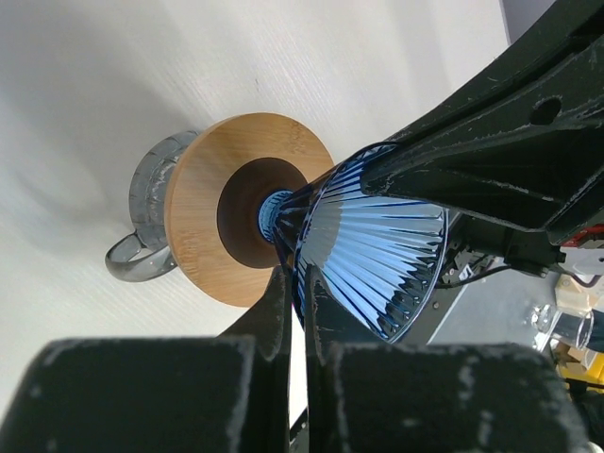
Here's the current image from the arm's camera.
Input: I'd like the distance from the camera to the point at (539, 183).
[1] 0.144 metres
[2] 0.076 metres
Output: [1] 0.144 metres
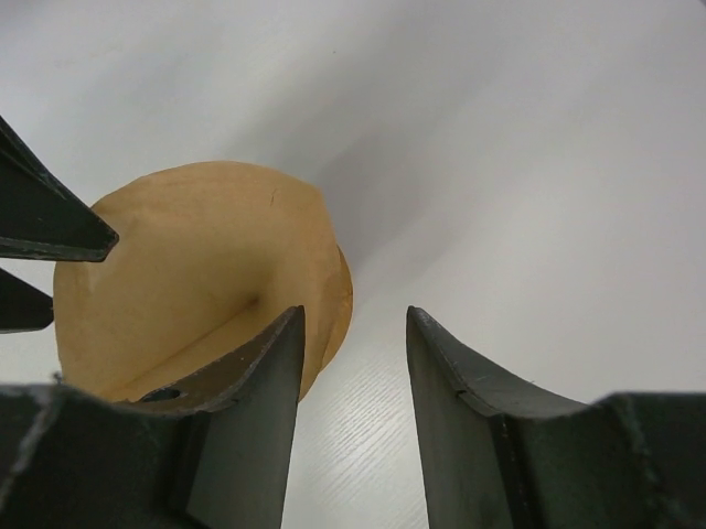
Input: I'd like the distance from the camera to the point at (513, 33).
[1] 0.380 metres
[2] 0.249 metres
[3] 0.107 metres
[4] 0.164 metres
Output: [1] 0.380 metres
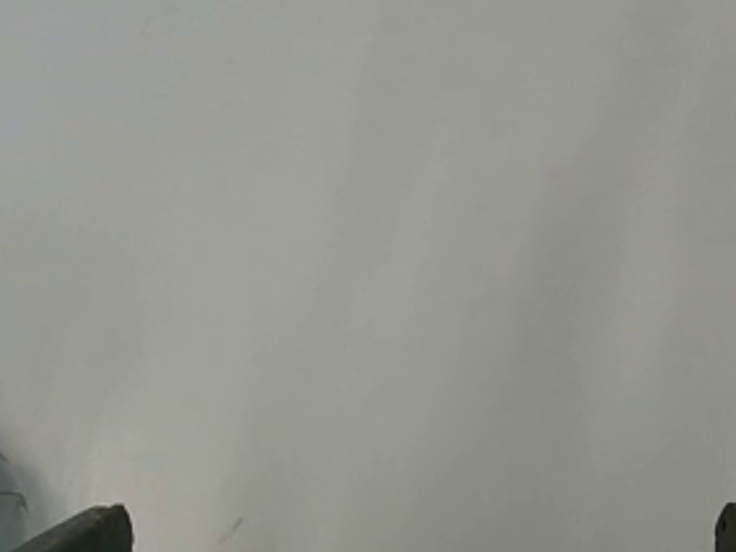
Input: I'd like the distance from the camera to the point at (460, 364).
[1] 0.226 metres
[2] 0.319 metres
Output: [2] 0.319 metres
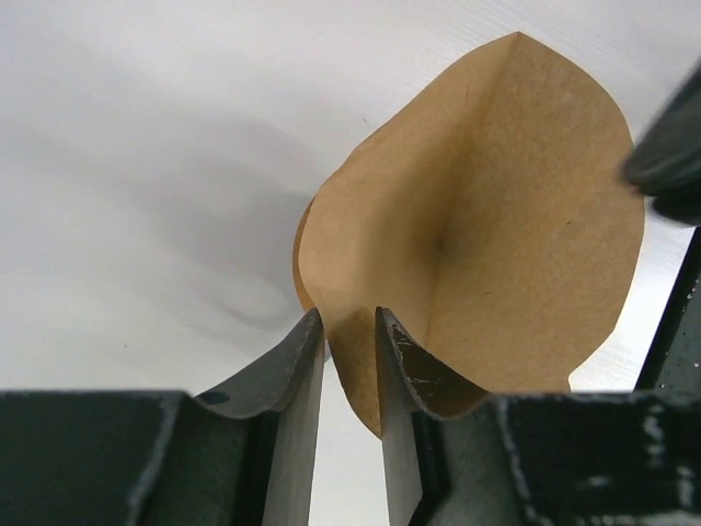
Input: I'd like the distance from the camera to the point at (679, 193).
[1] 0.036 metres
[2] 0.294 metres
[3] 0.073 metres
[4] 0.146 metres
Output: [3] 0.073 metres
